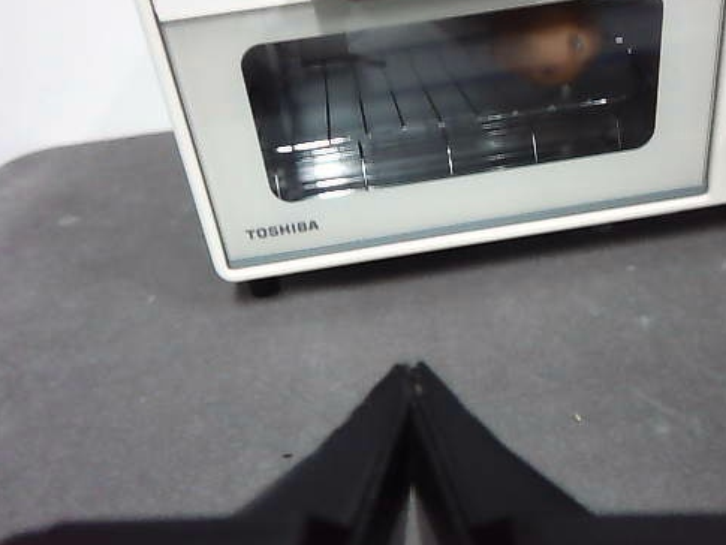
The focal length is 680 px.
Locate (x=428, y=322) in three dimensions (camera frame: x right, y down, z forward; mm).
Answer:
(38, 29, 386)

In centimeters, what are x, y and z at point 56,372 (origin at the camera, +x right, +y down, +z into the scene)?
(-17.3, 5.6, 40.1)

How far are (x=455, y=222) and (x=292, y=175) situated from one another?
9.9cm

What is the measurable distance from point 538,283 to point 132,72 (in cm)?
54.4

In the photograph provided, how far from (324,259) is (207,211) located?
7.1cm

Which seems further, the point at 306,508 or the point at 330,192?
the point at 330,192

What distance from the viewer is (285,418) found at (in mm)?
337

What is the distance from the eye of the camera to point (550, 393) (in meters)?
0.323

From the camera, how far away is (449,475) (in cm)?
8.8

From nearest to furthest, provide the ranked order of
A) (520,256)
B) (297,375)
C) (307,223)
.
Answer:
1. (297,375)
2. (307,223)
3. (520,256)

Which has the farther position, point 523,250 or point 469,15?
point 523,250

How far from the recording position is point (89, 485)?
0.321m

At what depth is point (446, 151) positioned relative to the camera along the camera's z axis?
1.246 ft

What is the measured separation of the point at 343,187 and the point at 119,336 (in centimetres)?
16.5

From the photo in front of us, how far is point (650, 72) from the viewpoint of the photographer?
36.2 cm

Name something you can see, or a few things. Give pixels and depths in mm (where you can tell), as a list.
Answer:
- grey table [99, 337]: 426 mm
- potato [556, 42]
- oven [442, 217]: 398 mm

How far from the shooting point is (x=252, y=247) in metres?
0.400

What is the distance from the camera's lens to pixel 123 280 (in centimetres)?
48.6
